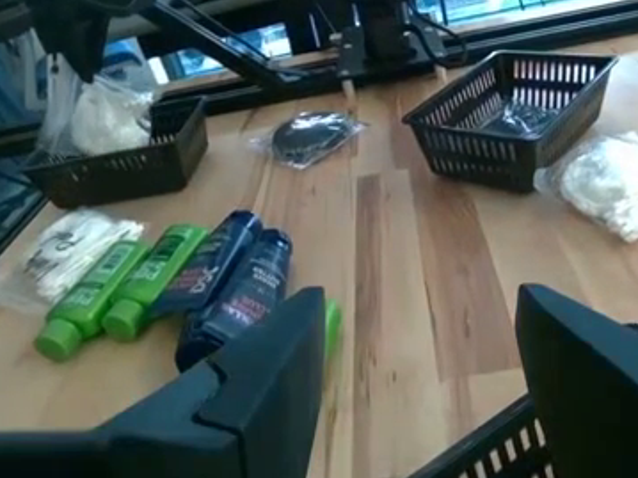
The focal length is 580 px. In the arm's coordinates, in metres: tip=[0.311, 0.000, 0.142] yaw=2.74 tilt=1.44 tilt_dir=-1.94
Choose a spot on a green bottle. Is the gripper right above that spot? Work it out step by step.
Green bottle: at (77, 311)
Spot straight below the gripper: below the image
Error right in the image ≈ -0.227 m
Error up in the image ≈ 0.196 m
Image right, in the arm's axes = (cos(yaw), sin(yaw)) = (cos(2.74), sin(2.74)) = (-0.920, 0.391)
Image up, in the arm's axes = (-sin(yaw), cos(yaw)) = (-0.391, -0.920)
Move = error right · image right + error up · image up = -0.227 · (-0.920, 0.391) + 0.196 · (-0.391, -0.920) = (0.132, -0.269) m
New position = tip + move = (0.311, 0.000) + (0.132, -0.269) = (0.443, -0.269) m
Distance to move = √(0.132² + (-0.269)²) = 0.300 m
Lined up (within 0.02 m)? 0.300 ≥ 0.02, so no
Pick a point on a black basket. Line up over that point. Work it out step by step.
Black basket: at (555, 82)
Spot straight below the gripper: below the image
Error right in the image ≈ 0.124 m
Error up in the image ≈ 0.404 m
Image right, in the arm's axes = (cos(yaw), sin(yaw)) = (cos(2.74), sin(2.74)) = (-0.920, 0.391)
Image up, in the arm's axes = (-sin(yaw), cos(yaw)) = (-0.391, -0.920)
Move = error right · image right + error up · image up = 0.124 · (-0.920, 0.391) + 0.404 · (-0.391, -0.920) = (-0.272, -0.323) m
New position = tip + move = (0.311, 0.000) + (-0.272, -0.323) = (0.039, -0.323) m
Distance to move = √((-0.272)² + (-0.323)²) = 0.422 m
Already lined up (within 0.02 m)? 0.422 ≥ 0.02, so no
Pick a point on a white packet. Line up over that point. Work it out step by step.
White packet: at (27, 288)
Spot straight below the gripper: below the image
Error right in the image ≈ -0.301 m
Error up in the image ≈ 0.253 m
Image right, in the arm's axes = (cos(yaw), sin(yaw)) = (cos(2.74), sin(2.74)) = (-0.920, 0.391)
Image up, in the arm's axes = (-sin(yaw), cos(yaw)) = (-0.391, -0.920)
Move = error right · image right + error up · image up = -0.301 · (-0.920, 0.391) + 0.253 · (-0.391, -0.920) = (0.178, -0.350) m
New position = tip + move = (0.311, 0.000) + (0.178, -0.350) = (0.489, -0.350) m
Distance to move = √(0.178² + (-0.350)²) = 0.393 m
Already lined up (within 0.02 m)? 0.393 ≥ 0.02, so no
